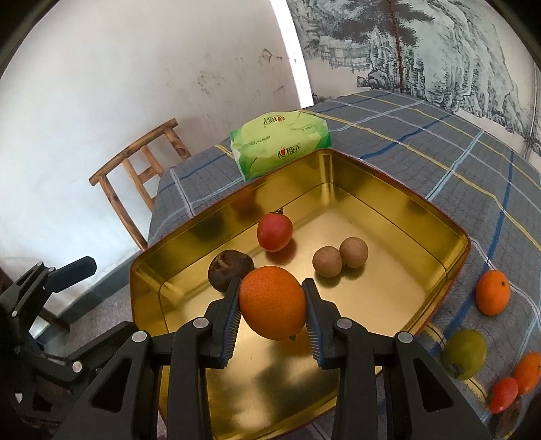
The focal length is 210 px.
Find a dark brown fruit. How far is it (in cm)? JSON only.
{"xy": [226, 269], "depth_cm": 16.1}
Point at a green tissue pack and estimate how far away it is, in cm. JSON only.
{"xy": [281, 144], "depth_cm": 24.9}
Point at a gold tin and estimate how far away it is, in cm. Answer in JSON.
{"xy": [389, 203], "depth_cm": 17.0}
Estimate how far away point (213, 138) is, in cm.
88.7
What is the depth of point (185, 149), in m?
0.687
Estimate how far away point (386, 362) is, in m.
0.062
